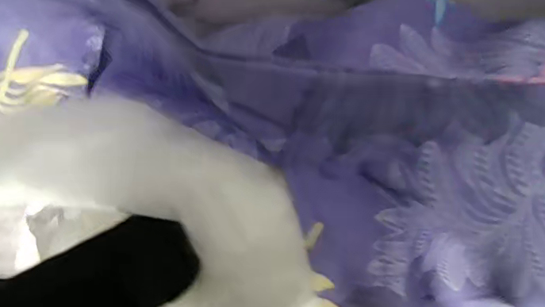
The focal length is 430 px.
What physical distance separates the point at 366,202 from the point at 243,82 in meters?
0.05

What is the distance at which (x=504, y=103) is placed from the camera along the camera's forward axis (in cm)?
12.4

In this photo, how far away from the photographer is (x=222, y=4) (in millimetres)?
146

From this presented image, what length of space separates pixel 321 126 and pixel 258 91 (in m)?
0.02

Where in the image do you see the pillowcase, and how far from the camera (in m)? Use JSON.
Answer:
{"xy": [427, 174], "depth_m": 0.124}

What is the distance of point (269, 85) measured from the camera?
0.12m

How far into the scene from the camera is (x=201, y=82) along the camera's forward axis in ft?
0.39

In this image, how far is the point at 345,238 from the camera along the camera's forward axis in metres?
0.12

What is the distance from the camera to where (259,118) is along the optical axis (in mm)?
123

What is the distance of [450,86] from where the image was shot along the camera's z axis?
0.12 m

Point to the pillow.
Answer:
(158,166)

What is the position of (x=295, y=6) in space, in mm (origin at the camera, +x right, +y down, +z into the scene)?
(6, -46, 146)

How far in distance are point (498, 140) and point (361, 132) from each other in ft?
0.11

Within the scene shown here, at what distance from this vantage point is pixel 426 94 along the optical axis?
0.408 feet

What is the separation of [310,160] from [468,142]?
0.04 m

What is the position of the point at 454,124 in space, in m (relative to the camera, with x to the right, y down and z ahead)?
(0.048, -0.007, 0.124)
